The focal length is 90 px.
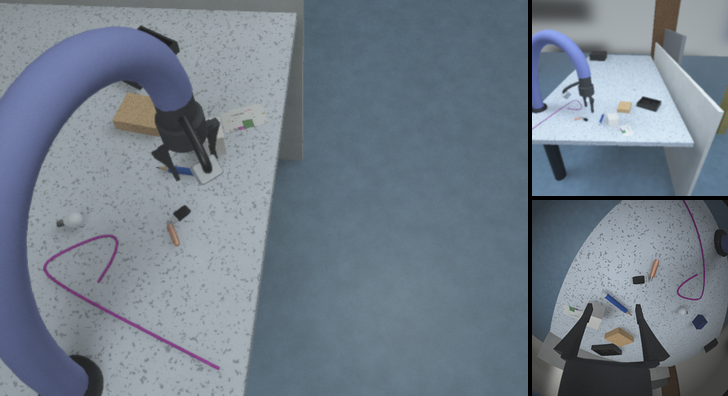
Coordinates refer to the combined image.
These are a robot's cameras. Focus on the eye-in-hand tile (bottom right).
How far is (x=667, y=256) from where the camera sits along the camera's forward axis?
6.91 inches

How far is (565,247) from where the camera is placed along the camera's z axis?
2.021 ft

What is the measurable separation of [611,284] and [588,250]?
9.5cm

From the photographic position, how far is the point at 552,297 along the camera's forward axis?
0.934 m

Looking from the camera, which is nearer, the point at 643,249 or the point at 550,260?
the point at 643,249

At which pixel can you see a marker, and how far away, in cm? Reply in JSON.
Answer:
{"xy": [615, 302], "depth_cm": 22.4}

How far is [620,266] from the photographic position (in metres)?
0.185

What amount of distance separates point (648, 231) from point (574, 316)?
13.03 inches

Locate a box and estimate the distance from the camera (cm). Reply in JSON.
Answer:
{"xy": [619, 337], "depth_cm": 29.6}

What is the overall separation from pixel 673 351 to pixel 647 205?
0.785 m

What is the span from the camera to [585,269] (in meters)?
0.180

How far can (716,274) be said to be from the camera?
201 mm

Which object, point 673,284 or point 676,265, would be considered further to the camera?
point 673,284

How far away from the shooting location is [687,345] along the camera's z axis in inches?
20.20

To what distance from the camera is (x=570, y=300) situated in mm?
225

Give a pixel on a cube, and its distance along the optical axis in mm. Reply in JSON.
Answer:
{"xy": [596, 315], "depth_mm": 203}

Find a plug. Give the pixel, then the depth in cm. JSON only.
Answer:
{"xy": [639, 279], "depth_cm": 19.8}

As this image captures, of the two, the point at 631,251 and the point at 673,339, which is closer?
the point at 631,251

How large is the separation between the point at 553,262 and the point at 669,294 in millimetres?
1133

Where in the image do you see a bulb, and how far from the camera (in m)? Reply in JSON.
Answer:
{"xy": [682, 311], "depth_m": 0.247}

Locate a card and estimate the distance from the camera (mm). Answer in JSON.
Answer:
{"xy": [572, 311], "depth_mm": 251}

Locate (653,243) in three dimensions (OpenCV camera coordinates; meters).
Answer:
(0.053, -0.114, 0.160)

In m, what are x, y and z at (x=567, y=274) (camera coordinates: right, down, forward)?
(-0.159, -0.060, 0.180)
